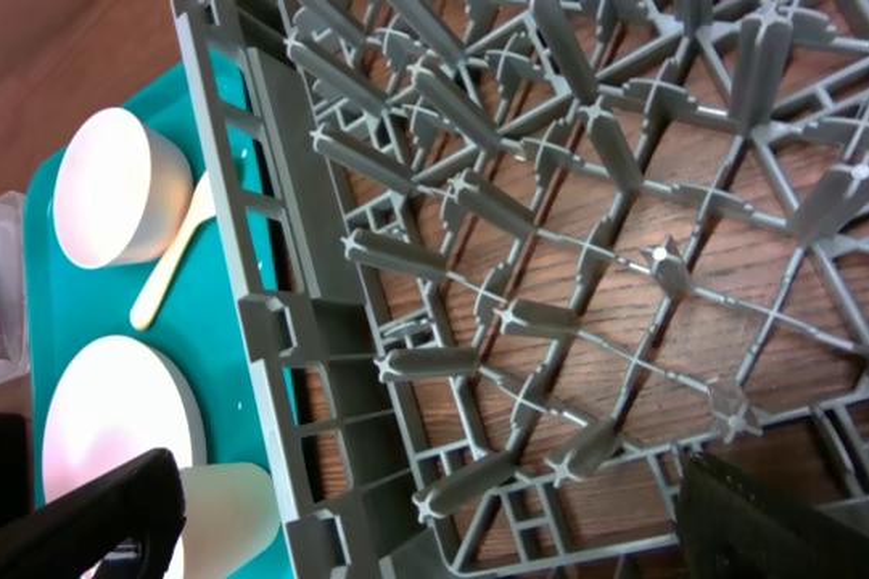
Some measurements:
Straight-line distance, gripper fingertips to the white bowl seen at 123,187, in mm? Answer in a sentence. The gap from the gripper tips to the white bowl seen at 123,187 is around 381mm.
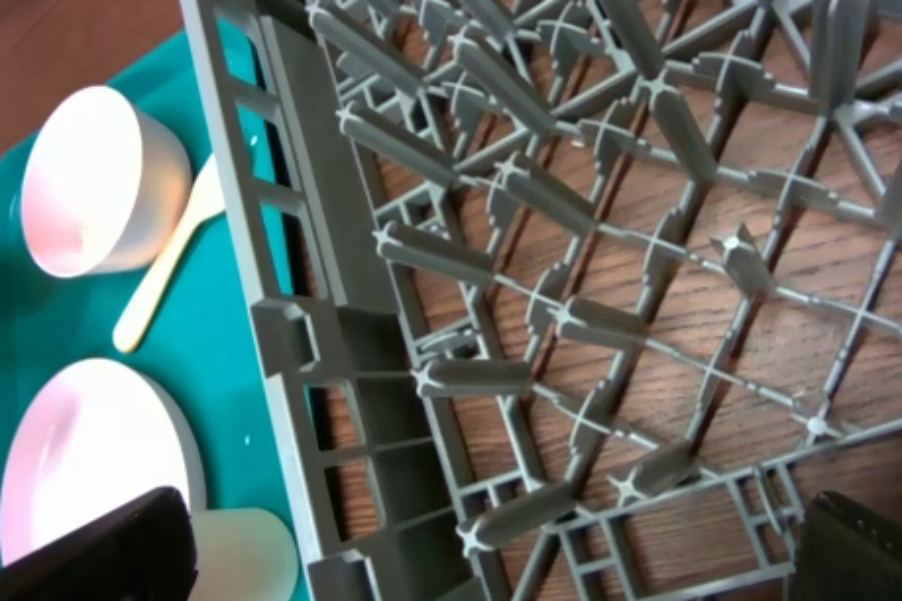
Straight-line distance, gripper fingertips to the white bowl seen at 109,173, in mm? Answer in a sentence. The gap from the gripper tips to the white bowl seen at 109,173 is around 407mm.
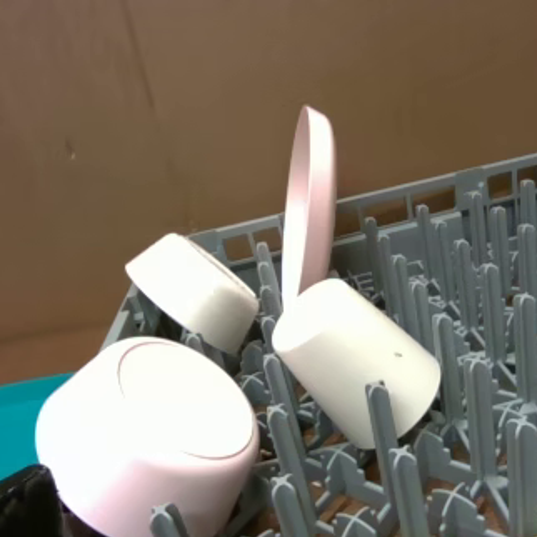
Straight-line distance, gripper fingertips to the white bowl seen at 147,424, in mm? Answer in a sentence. The gap from the gripper tips to the white bowl seen at 147,424 is around 176mm.
